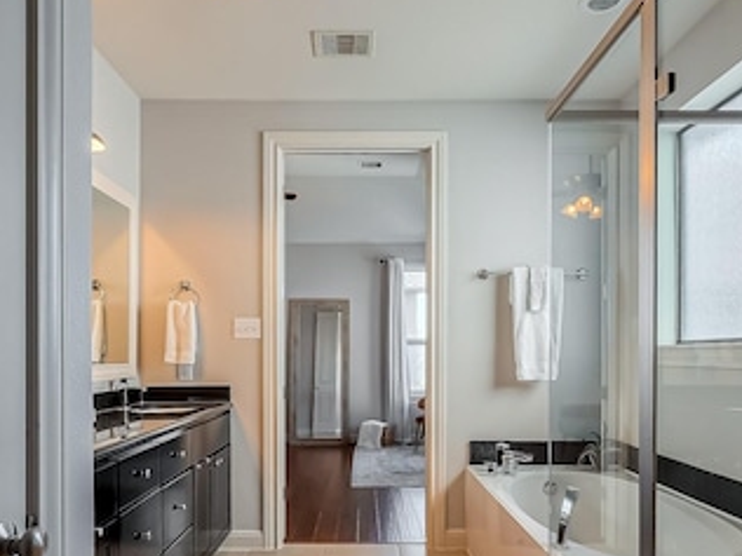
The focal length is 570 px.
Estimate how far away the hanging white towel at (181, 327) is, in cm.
319.9
